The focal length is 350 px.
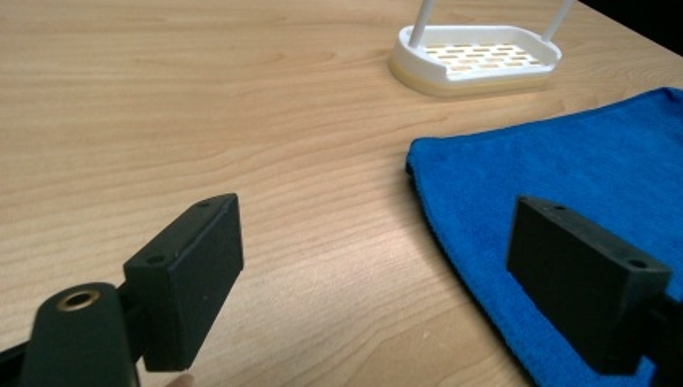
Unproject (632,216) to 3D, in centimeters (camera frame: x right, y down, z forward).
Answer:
(17.3, 1.4, 20.7)

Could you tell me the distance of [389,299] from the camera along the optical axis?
0.149 metres

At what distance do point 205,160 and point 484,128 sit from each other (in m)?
0.192

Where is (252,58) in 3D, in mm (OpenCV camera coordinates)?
(-65, -98, 253)

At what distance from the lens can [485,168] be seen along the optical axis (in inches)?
8.34

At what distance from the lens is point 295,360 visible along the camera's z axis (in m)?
0.126

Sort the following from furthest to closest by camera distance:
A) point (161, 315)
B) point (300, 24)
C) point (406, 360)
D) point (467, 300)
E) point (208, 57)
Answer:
1. point (300, 24)
2. point (208, 57)
3. point (467, 300)
4. point (406, 360)
5. point (161, 315)

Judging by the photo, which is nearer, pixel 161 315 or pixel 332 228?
pixel 161 315

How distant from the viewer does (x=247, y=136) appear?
19.9cm

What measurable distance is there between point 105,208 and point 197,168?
0.142 feet

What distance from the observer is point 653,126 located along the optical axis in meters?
0.281

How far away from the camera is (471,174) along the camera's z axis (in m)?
0.205

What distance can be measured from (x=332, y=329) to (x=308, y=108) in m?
0.142

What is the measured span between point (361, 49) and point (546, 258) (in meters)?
0.259

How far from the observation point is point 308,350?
12.9 cm

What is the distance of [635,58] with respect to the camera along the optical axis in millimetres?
427

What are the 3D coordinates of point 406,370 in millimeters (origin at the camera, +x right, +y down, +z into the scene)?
(24, 66, 131)

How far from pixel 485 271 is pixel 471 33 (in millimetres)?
246

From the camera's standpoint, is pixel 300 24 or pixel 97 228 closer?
pixel 97 228

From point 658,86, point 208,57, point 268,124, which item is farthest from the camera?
point 658,86

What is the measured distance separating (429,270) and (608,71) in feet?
1.222

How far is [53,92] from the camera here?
0.191 m

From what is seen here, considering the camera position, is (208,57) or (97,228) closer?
(97,228)
